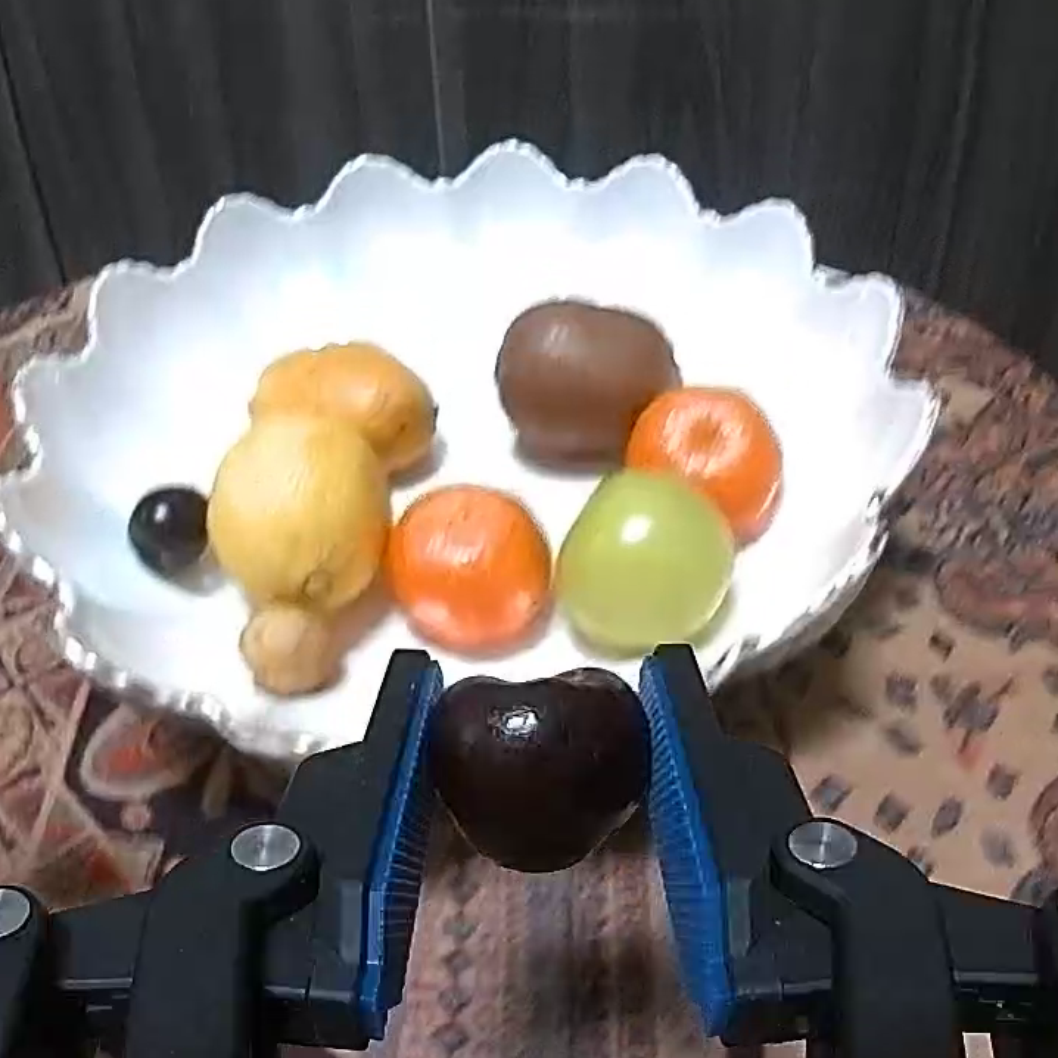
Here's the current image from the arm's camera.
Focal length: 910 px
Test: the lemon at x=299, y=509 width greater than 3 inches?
no
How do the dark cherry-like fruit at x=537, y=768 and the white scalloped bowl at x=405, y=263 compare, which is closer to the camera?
the dark cherry-like fruit
